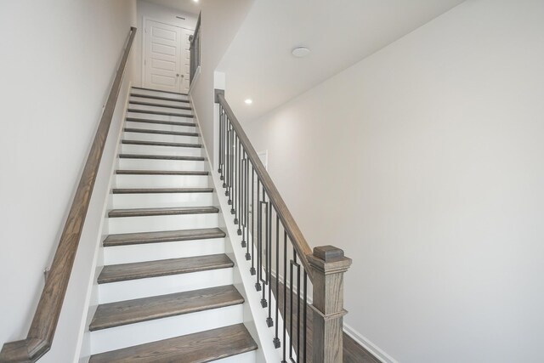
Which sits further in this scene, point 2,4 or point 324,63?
point 324,63

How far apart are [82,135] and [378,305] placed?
8.11 ft

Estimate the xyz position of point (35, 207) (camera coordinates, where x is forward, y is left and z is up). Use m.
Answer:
(0.85, 0.78, -0.08)

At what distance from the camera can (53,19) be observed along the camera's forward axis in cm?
101

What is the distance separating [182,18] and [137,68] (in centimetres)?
160

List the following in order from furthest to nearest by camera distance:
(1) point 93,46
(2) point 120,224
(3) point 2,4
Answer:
(2) point 120,224 > (1) point 93,46 > (3) point 2,4

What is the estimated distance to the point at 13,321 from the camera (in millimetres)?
732

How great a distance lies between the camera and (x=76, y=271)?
4.00 feet

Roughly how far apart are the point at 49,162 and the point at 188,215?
1.38m

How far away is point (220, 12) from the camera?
8.19 feet

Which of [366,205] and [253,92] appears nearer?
[366,205]

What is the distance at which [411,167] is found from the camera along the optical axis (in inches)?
77.5

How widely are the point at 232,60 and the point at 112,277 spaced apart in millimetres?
2011

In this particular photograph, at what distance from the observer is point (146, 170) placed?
8.70ft

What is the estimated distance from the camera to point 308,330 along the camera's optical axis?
8.43ft

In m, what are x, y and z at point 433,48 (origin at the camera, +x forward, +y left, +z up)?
(1.83, -1.13, 0.93)

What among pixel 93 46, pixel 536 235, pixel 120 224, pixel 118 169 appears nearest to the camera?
pixel 536 235

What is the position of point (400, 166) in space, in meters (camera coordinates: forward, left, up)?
(2.05, -1.01, 0.12)

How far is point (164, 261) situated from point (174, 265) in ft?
0.46

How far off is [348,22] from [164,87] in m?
4.89

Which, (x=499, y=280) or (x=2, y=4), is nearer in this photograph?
(x=2, y=4)

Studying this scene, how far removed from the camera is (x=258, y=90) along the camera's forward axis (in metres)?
3.21

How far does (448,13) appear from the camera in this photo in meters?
1.73
